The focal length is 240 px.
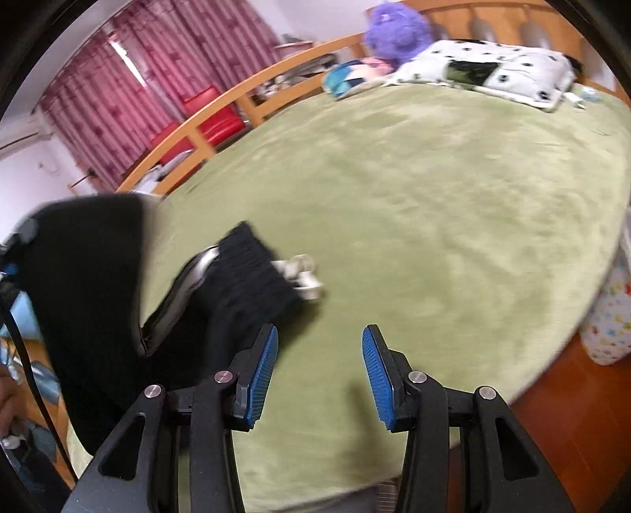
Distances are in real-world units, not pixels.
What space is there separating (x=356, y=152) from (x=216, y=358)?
0.40 m

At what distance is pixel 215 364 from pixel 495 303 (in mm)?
252

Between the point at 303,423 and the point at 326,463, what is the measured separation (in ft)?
0.13

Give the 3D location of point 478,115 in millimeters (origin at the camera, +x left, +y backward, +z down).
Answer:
(-307, -326, -297)

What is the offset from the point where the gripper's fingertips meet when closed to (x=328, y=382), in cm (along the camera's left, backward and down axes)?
(-0.6, -5.4, 5.7)

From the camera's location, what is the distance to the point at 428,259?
0.692 ft

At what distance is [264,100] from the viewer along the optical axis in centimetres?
150.7

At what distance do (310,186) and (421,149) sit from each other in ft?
0.65

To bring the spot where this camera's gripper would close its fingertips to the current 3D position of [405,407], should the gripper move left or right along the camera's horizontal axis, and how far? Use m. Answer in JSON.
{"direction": "right", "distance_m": 0.027}

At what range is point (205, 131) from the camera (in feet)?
5.71

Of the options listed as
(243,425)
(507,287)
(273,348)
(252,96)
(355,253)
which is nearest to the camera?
(243,425)

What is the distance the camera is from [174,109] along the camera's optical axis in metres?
1.59

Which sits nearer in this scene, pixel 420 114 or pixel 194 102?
pixel 420 114

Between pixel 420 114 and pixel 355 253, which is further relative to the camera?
pixel 420 114

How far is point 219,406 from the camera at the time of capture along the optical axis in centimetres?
6.3

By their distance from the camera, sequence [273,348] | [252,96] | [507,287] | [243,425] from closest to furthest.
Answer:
1. [243,425]
2. [273,348]
3. [507,287]
4. [252,96]

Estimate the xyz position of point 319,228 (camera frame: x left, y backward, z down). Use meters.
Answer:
(0.000, -0.313, -0.053)

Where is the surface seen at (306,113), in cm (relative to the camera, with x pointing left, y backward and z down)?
(5.3, -81.6, -61.5)

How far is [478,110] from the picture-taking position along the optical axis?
1.111ft

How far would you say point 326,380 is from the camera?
0.609 feet

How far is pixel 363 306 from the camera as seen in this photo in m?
0.21

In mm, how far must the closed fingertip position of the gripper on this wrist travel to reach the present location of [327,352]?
81

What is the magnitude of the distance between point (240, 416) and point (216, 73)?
8.463 feet

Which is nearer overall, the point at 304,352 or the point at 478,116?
the point at 304,352

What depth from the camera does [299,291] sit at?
220mm

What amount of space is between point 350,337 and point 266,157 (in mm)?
608

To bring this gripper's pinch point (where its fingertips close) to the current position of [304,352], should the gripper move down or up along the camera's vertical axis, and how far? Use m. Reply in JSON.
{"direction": "down", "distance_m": 0.039}
